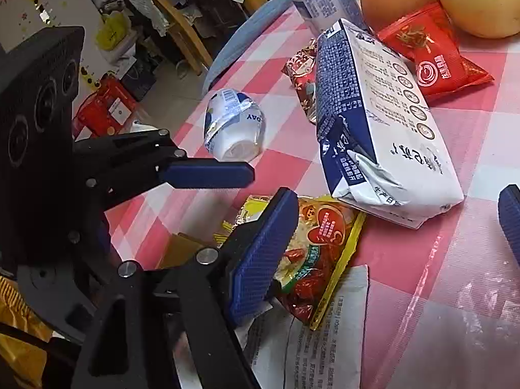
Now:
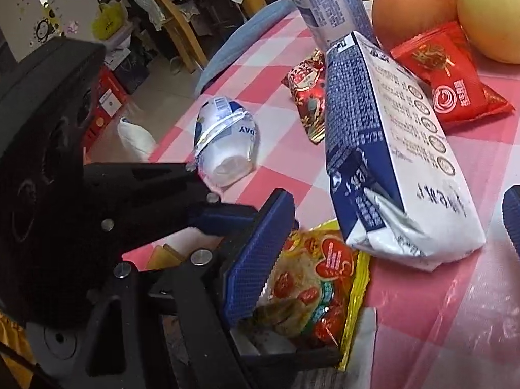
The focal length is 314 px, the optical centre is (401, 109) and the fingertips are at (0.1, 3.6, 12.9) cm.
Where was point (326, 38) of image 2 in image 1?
[320, 28]
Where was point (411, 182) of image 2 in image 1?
[386, 140]
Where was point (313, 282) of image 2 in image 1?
[302, 245]
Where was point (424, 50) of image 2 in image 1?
[407, 31]
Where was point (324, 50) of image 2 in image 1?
[317, 38]
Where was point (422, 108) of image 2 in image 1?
[405, 83]
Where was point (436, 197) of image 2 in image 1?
[411, 155]
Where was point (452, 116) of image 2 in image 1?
[435, 89]
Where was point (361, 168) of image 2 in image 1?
[345, 133]
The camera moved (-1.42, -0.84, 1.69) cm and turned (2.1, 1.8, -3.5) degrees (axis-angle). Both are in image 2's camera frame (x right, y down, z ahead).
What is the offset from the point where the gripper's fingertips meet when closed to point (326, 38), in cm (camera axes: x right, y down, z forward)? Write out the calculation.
Same point in image 1: (320, 28)
Lens distortion: too large to triangulate
Estimated depth ≈ 24.7 cm
Right of the camera ≈ -6.2 cm
Down from the camera ≈ -5.8 cm
Offset = (right, down, depth) - fingertips = (-6.2, -5.8, 24.7) - (0.1, 3.6, 12.9) = (-6.3, -9.4, 11.8) cm
Between the fingers? no
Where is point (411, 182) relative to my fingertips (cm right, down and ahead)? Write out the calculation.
Same point in image 1: (386, 140)
Lens distortion: small
Corrected for the turn = (386, 140) rotated by (-2.1, -1.8, 3.5) degrees = (374, 150)
Parallax in x = 374 - 411 = -37 px
Pixels from centre = 374 - 401 = -27 px
Depth = (focal length · move right - pixels from centre · move ahead) / parallax = (314 · (-1.42) - (-27) · 1.69) / (-37) = (-445.88 - (-45.63)) / (-37) = -400.25 / (-37) = 10.8 cm
Right of the camera = (x - centre x) · depth / focal length = (411 - 401) · 10.8 / 314 = 0.3 cm
Down from the camera = (y - centre y) · depth / focal length = (182 - 109) · 10.8 / 314 = 2.5 cm
Offset = (right, down, depth) - fingertips = (0.3, 2.5, 10.8) - (0.1, 3.6, 12.9) = (0.2, -1.1, -2.1) cm
Between the fingers? maybe
